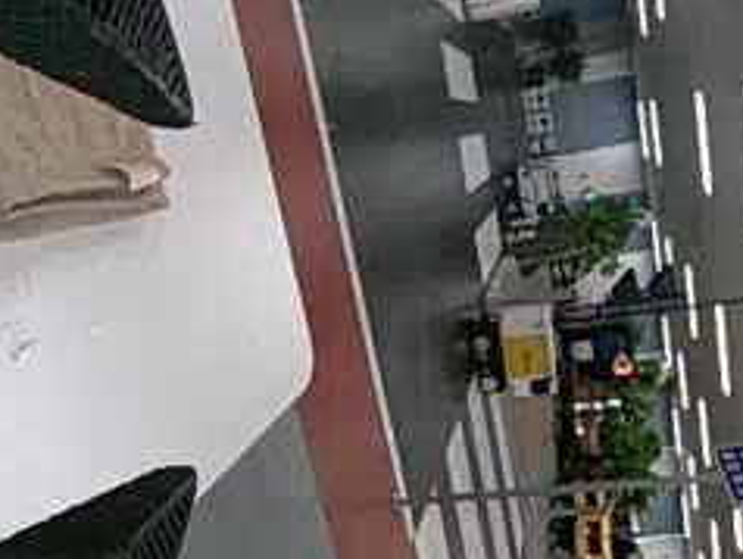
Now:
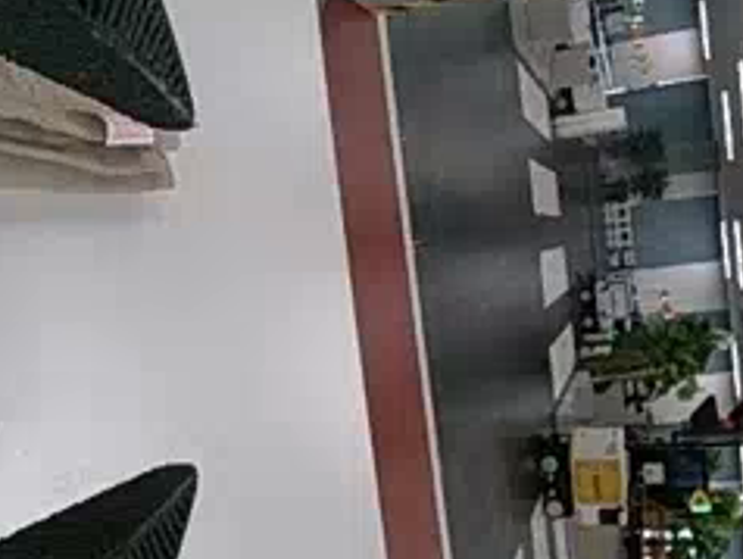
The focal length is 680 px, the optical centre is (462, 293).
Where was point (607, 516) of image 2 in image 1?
[538, 387]
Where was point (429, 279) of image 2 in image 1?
[346, 166]
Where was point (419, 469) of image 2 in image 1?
[354, 350]
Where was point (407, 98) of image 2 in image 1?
out of view
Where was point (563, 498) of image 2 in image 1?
[496, 373]
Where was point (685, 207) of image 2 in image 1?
[602, 89]
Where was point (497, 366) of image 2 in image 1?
[424, 252]
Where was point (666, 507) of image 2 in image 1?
[596, 381]
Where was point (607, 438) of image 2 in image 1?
[534, 314]
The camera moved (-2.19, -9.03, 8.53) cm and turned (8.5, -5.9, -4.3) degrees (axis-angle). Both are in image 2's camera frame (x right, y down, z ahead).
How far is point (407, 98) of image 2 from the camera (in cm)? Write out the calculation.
Same point in image 1: out of view, so can't triangulate
Depth: about 338.1 cm
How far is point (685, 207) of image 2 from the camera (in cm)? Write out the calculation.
Same point in image 1: (602, 89)
Lens distortion: small
With the camera's turn undone = (602, 89) rotated by (-8.5, 5.9, 4.3) degrees = (682, 204)
Shift in x = 682 - 685 = -3 px, too small to triangulate
Depth: about 1092.6 cm
